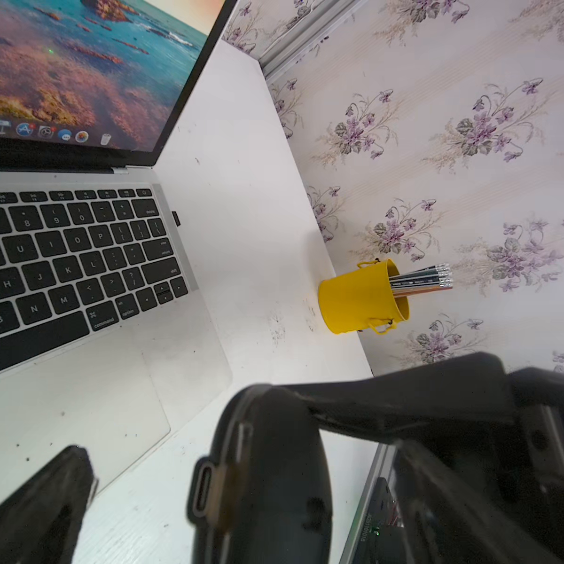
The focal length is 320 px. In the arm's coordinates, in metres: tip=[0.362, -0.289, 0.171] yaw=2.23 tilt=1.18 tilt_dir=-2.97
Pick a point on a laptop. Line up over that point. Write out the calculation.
Laptop: pixel (6, 330)
Spot straight below the gripper: (46, 457)
Error right in the image ≈ -0.040 m
Error up in the image ≈ 0.063 m
Image right, in the arm's axes = (cos(yaw), sin(yaw)) = (cos(2.23), sin(2.23)) = (-0.612, 0.790)
Image up, in the arm's axes = (-sin(yaw), cos(yaw)) = (-0.790, -0.612)
Move = error right * image right + error up * image up = -0.040 * (-0.612, 0.790) + 0.063 * (-0.790, -0.612) = (-0.025, -0.070) m
New position = tip + move = (0.362, -0.289) + (-0.025, -0.070) = (0.337, -0.359) m
Distance to move = sqrt((-0.025)^2 + (-0.070)^2) = 0.074 m
Lined up before moving (within 0.02 m)? 0.074 >= 0.02, so no
